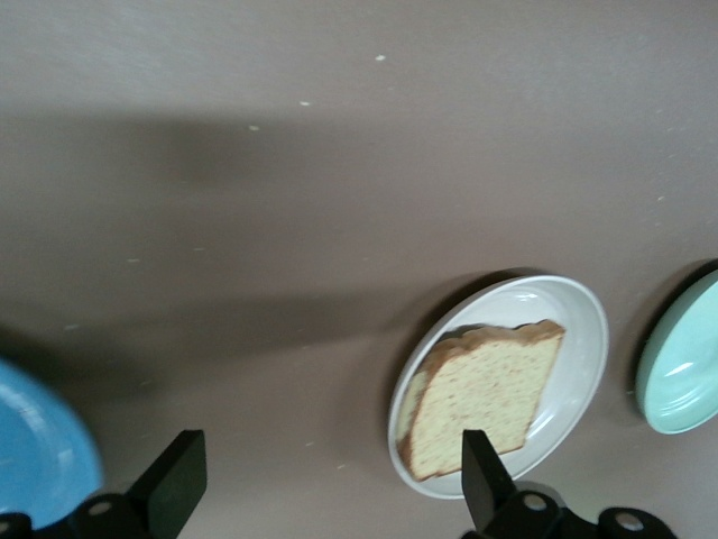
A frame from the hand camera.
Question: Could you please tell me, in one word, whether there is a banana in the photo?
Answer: No

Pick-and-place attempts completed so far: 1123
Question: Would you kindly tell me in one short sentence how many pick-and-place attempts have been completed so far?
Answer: So far, 1123 pick-and-place attempts have been completed.

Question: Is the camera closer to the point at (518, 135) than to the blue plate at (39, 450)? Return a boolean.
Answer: False

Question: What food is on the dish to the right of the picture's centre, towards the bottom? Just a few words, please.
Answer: Sliced bread

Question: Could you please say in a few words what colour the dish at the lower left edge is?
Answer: Bright blue

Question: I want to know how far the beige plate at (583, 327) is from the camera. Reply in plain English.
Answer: It's roughly 355mm from the lens.

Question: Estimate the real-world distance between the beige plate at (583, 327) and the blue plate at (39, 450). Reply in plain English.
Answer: Approximately 376mm.

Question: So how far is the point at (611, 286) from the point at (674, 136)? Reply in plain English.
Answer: I get 127mm.

